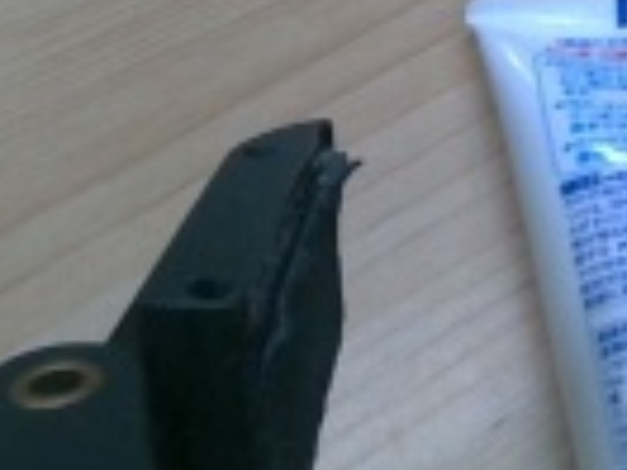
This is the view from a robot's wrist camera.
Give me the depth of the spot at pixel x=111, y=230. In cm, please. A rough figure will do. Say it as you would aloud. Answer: Twenty-one centimetres
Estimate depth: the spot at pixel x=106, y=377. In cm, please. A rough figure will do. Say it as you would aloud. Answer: Seven centimetres
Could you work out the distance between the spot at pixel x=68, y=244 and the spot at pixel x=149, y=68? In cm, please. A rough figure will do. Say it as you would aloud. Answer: Four centimetres
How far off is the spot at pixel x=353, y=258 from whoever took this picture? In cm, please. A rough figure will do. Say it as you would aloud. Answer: Twenty centimetres
